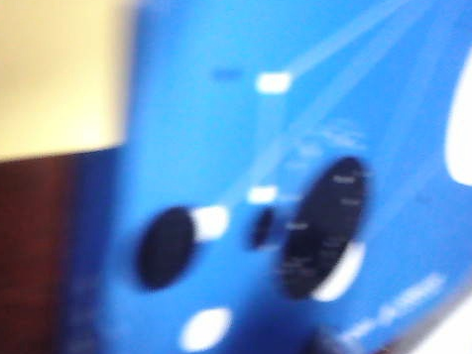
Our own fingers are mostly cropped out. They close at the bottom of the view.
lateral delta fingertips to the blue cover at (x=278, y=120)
2.3 cm to the right.
